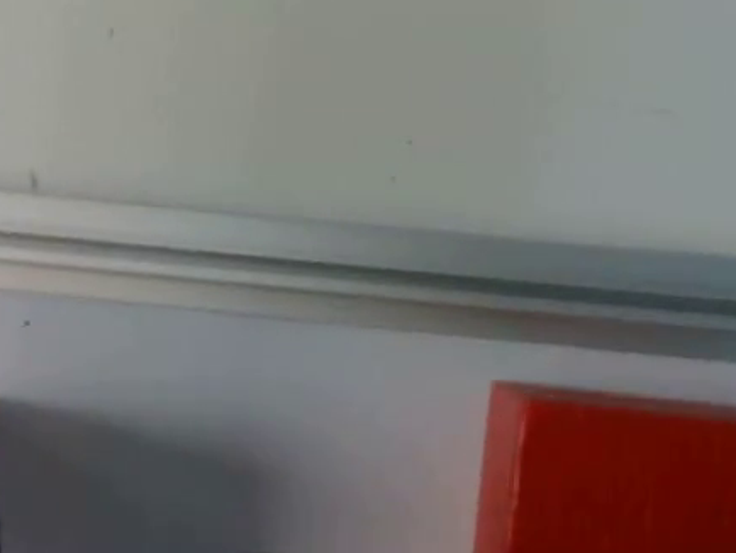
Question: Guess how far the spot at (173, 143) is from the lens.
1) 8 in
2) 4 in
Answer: 1

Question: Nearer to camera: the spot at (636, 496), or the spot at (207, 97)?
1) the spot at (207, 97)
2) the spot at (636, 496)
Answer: 2

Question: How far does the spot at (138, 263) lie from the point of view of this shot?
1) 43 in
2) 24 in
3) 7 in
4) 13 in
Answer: 3

